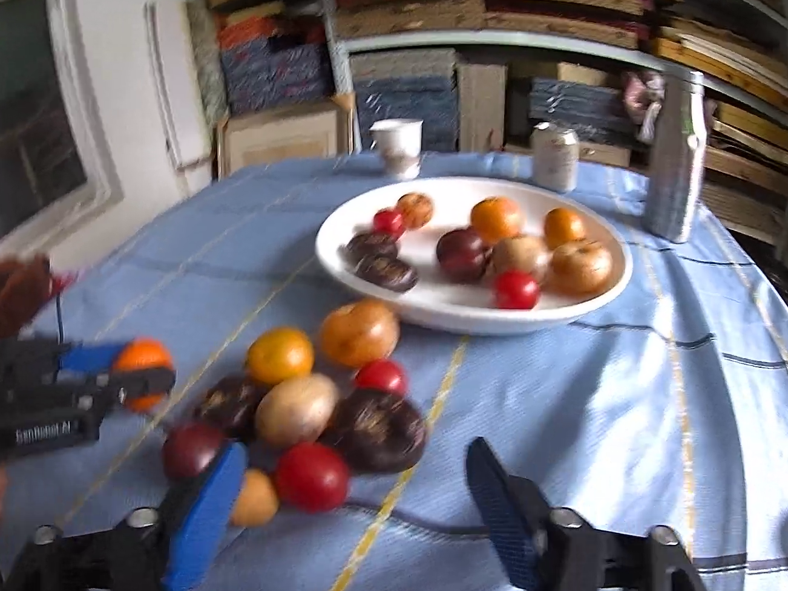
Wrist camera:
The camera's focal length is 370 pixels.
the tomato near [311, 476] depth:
6 in
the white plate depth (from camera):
7 in
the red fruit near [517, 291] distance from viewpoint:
8 in
